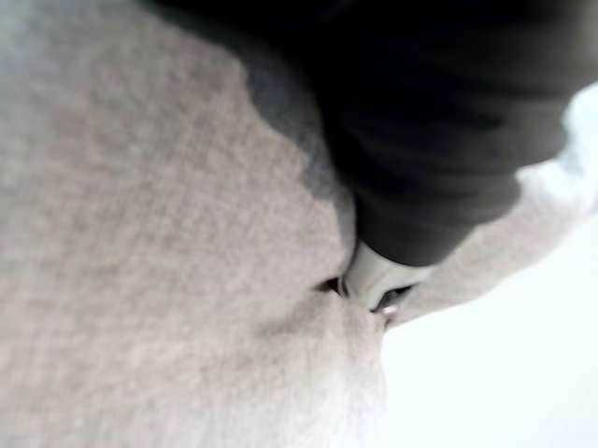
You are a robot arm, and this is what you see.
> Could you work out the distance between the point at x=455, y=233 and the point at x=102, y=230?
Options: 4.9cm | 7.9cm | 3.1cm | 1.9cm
7.9cm
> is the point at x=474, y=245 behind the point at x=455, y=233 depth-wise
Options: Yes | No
Yes
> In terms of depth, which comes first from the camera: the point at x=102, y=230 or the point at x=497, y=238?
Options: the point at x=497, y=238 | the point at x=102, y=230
the point at x=102, y=230
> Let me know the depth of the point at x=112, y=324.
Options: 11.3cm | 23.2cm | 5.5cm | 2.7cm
5.5cm
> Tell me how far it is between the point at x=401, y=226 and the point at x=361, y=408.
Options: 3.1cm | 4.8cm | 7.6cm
7.6cm
